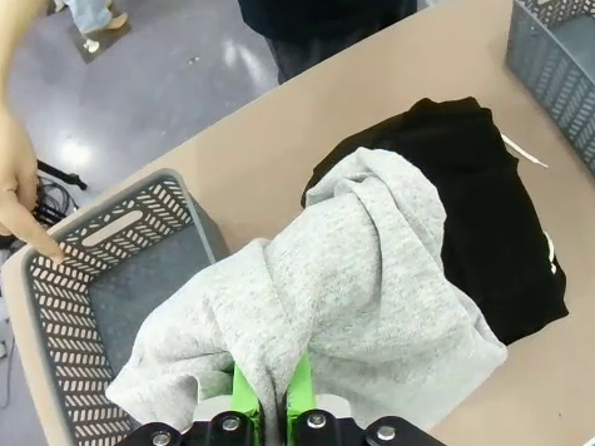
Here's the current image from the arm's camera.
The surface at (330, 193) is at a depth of seventeen centimetres.
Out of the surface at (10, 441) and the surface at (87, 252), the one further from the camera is the surface at (10, 441).
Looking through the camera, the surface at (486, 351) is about seventeen centimetres away.
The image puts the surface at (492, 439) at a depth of forty-two centimetres.
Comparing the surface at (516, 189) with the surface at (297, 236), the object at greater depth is the surface at (516, 189).
